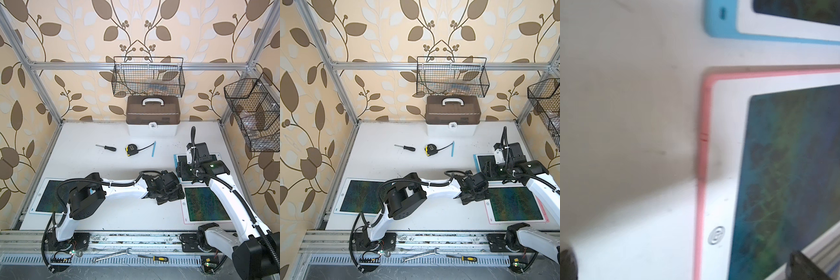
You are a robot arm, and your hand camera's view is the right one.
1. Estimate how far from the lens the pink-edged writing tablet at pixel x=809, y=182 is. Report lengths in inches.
7.9
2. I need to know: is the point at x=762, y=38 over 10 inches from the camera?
no
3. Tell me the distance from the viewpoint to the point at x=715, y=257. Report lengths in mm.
156
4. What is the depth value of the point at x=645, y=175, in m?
0.101
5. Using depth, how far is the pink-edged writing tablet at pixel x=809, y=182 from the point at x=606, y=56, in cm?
19.1
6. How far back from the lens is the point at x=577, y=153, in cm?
8.0
